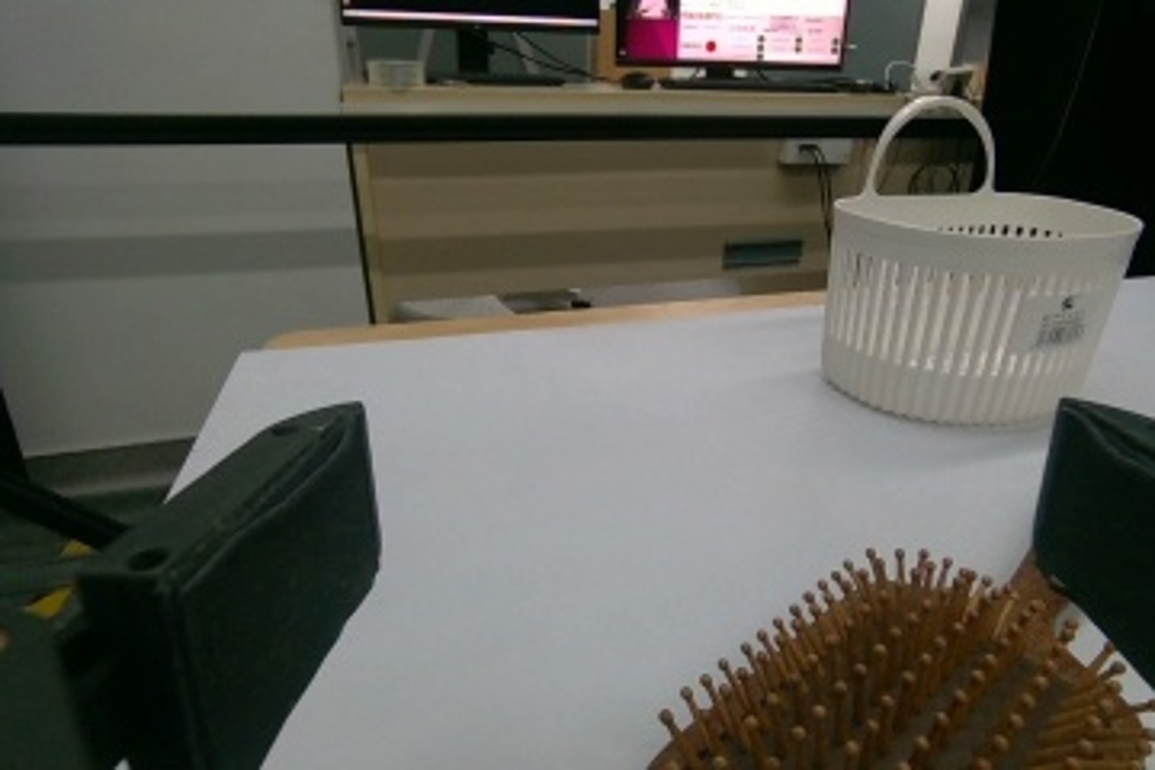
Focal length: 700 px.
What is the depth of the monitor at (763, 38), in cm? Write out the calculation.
Actual size ≈ 60.3 cm
Opposite edges: (617, 38), (845, 38)
Size in pixels = 845 - 617 = 228 px
Depth = focal length * actual size / size in pixels = 700 * 60.3 / 228 = 185.1 cm
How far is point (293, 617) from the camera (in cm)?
7.1
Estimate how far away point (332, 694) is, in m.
0.20
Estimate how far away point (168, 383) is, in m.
1.36
